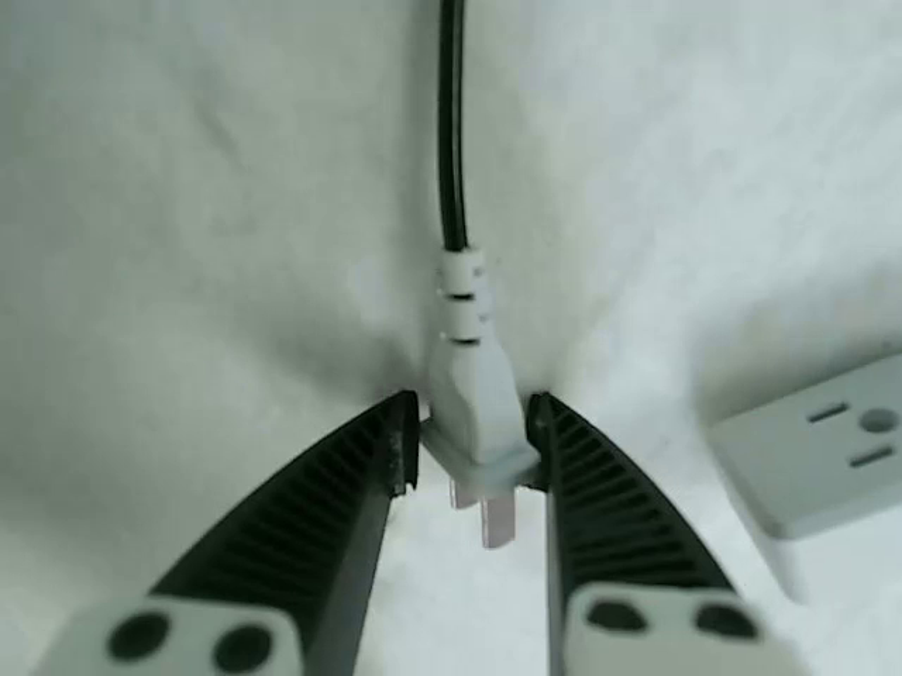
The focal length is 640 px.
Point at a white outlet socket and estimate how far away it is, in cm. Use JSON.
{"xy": [825, 458], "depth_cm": 10.2}
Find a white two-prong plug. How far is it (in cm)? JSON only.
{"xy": [477, 410], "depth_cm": 11.0}
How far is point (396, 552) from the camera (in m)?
0.143
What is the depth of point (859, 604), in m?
0.144
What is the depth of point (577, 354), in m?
0.116
